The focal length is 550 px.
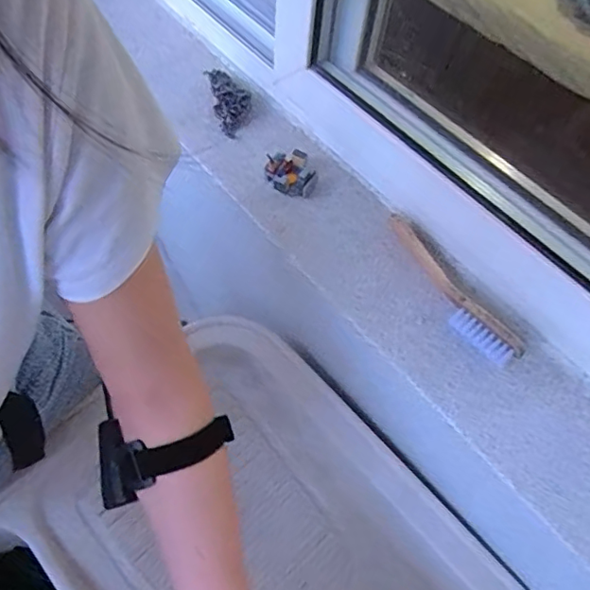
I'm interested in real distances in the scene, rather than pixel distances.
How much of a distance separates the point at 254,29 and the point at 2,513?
2.211ft

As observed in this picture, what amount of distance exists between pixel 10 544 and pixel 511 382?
23.57 inches

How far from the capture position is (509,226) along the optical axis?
517 mm

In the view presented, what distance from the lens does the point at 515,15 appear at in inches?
60.15

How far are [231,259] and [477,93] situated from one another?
1.239 m

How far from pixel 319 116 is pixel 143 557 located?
557mm

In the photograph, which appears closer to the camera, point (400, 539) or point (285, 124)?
point (400, 539)

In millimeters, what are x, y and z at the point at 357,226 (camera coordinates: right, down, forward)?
(74, -80, 639)

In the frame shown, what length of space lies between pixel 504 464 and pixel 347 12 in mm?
491

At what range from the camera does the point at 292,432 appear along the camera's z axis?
2.259 feet

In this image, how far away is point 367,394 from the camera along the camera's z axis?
641mm

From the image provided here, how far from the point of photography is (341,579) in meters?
0.662

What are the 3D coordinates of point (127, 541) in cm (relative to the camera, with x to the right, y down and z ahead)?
(-19.3, 28.3, 62.7)

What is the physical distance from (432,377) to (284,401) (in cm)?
21.1

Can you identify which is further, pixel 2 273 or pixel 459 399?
pixel 459 399

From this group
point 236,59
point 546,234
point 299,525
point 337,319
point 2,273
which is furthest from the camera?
point 236,59

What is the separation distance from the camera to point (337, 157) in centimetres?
68.1

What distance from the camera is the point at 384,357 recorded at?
0.571 metres

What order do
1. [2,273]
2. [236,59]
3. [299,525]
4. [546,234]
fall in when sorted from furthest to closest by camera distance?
[236,59], [299,525], [546,234], [2,273]

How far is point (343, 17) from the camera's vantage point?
0.594 meters

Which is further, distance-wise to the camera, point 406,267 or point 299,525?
point 299,525

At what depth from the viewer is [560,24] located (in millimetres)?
1459

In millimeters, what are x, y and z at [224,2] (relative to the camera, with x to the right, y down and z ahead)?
(-101, -421, 786)
